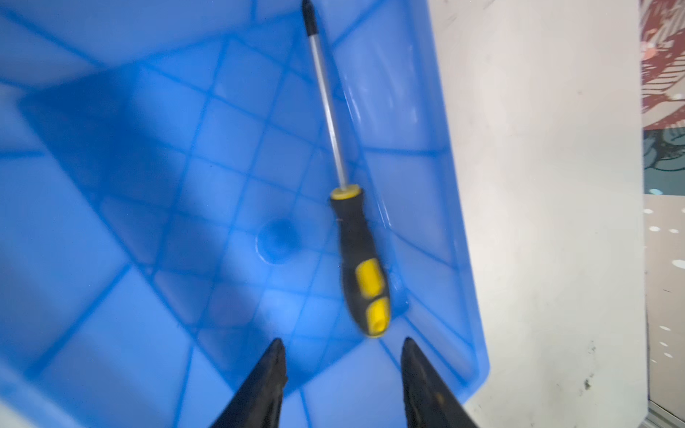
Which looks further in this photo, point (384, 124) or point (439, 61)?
point (439, 61)

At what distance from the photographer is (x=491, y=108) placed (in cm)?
16.5

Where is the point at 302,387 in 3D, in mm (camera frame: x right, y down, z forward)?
(-25, 101, 155)

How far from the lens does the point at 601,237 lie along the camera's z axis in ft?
0.87

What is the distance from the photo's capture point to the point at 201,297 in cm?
11.9

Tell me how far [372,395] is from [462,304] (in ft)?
0.23

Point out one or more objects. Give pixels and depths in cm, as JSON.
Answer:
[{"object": "screwdriver", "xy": [358, 256], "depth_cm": 12.7}]

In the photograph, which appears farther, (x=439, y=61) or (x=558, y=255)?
(x=558, y=255)

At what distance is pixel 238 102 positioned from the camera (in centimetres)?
10.5

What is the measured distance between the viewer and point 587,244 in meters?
0.26

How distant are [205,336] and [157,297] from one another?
30mm

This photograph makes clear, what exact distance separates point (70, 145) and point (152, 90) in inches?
1.33

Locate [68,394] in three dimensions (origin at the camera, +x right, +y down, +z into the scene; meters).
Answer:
(-0.070, 0.043, 0.063)

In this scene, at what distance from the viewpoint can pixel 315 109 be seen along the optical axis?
117 millimetres

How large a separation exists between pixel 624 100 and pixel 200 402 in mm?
378

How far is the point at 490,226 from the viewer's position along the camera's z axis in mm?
194

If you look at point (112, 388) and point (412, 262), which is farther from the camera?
point (412, 262)

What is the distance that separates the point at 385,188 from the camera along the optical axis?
5.02 inches
